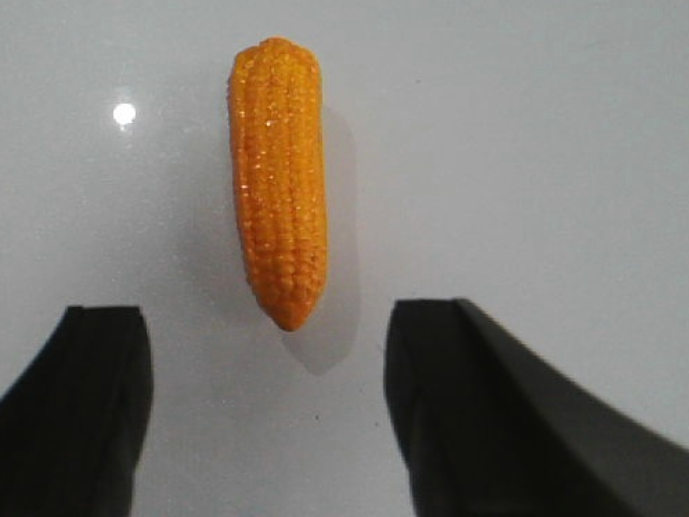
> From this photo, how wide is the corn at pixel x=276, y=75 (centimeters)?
4.0 centimetres.
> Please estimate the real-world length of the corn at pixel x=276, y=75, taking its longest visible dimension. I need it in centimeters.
13.6 centimetres.
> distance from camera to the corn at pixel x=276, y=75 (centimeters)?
31.6 centimetres.
